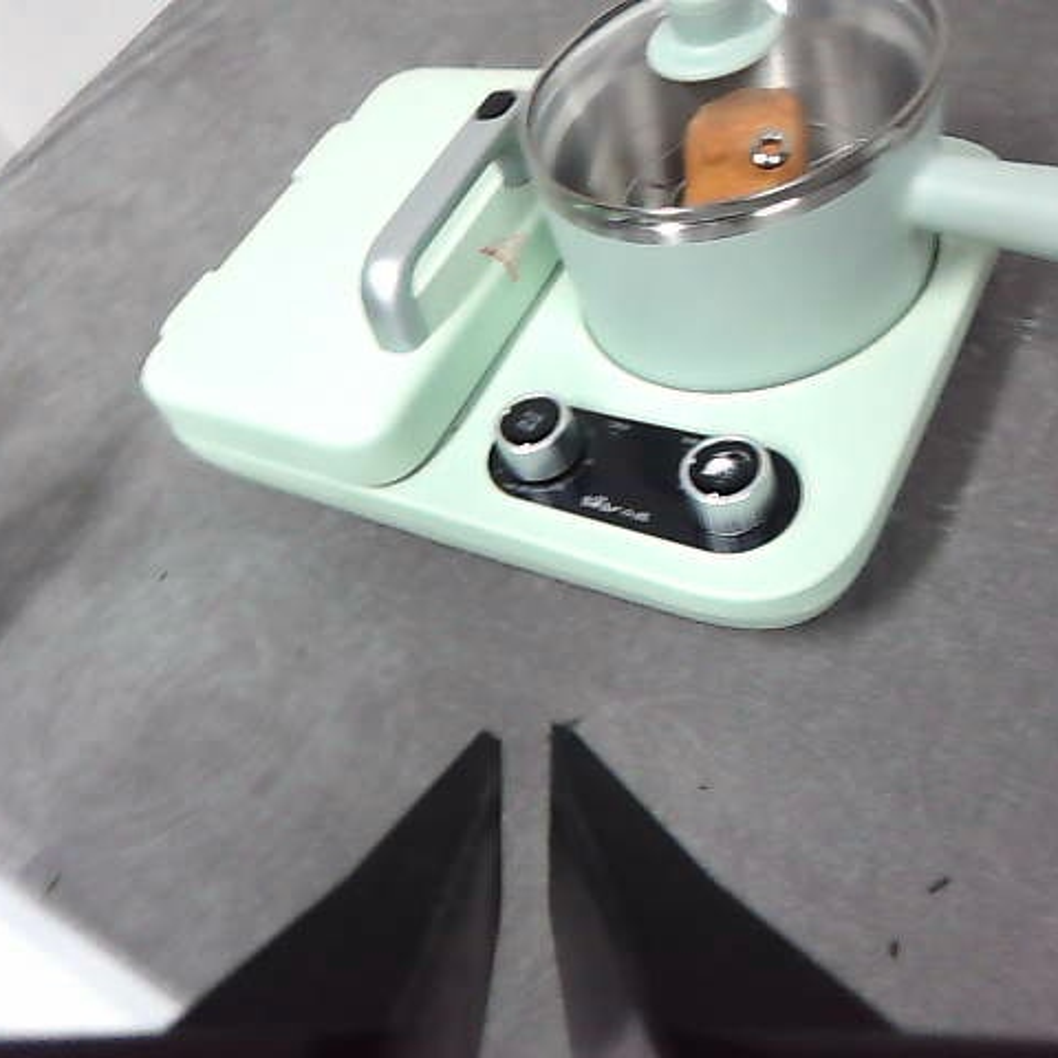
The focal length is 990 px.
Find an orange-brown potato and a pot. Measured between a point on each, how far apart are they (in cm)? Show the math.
Orange-brown potato: pixel (746, 153), depth ≈ 35.4 cm
Pot: pixel (770, 265), depth ≈ 34.9 cm
Difference across the image ≈ 4.2 cm
Depth difference = 35.4 - 34.9 = 0.5 cm
Distance = sqrt(difference across the image^2 + depth difference^2) = sqrt(4.2^2 + 0.5^2) = 4.2 cm
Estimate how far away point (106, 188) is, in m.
0.792
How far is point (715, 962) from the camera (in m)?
0.073
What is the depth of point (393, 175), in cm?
50.9
